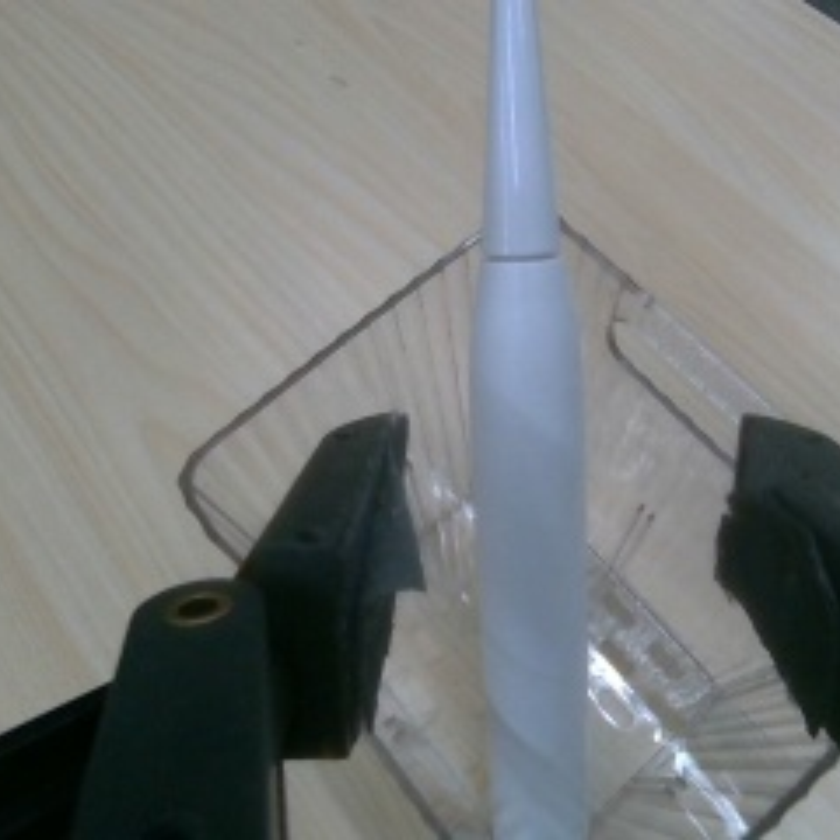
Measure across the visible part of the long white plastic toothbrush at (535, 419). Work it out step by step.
Physical size: about 2.1 cm
Edge pixels: (475, 421), (584, 418)
Apparent size = sqrt((584 - 475)^2 + (421 - 418)^2) = 109 px
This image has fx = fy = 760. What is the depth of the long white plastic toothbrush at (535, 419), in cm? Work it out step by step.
Depth = focal length * physical size / apparent size = 760 * 2.1 / 109 = 14.6 cm
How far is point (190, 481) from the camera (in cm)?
13.9
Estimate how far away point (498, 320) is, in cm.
14.4
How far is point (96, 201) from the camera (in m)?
0.304
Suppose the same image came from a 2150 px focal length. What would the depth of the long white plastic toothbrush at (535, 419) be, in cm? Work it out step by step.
Depth = focal length * physical size / apparent size = 2150 * 2.1 / 109 = 41.4 cm
